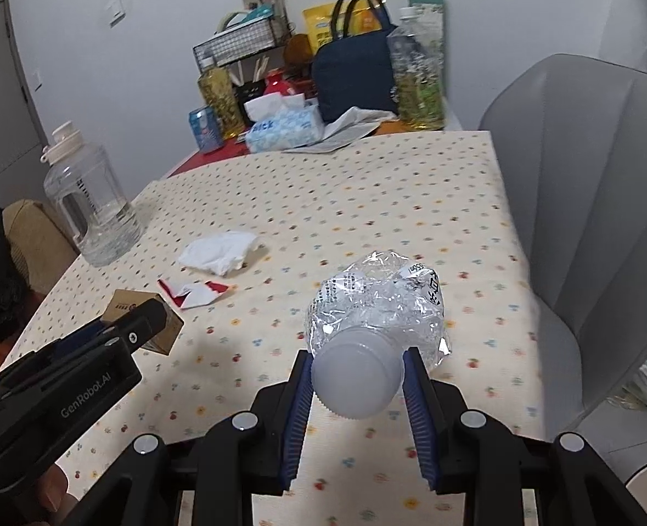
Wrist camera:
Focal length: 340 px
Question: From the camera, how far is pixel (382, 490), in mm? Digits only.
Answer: 156

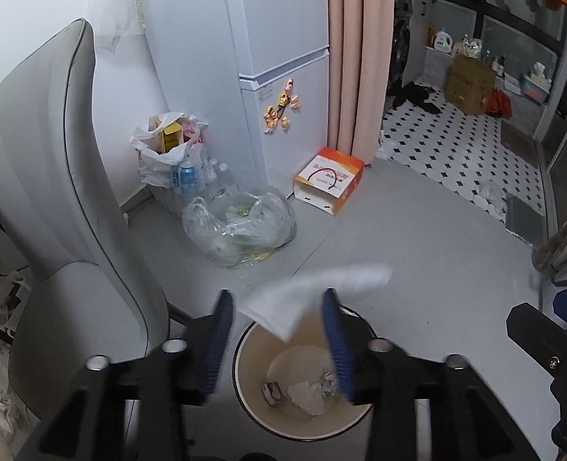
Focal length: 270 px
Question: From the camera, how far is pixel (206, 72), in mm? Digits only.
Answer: 704

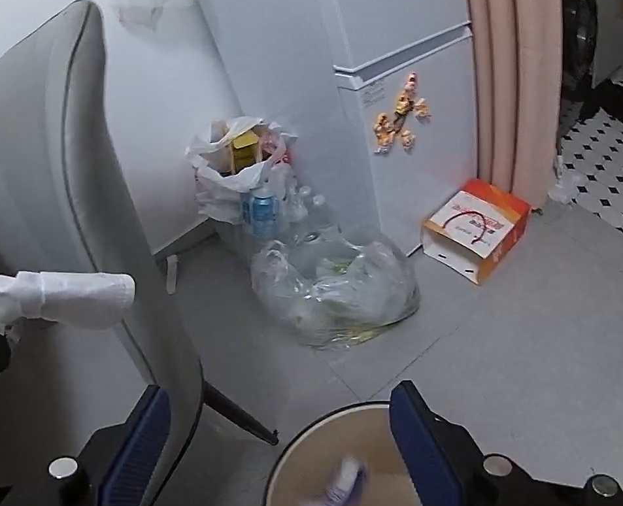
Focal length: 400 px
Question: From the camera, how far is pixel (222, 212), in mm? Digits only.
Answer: 1027

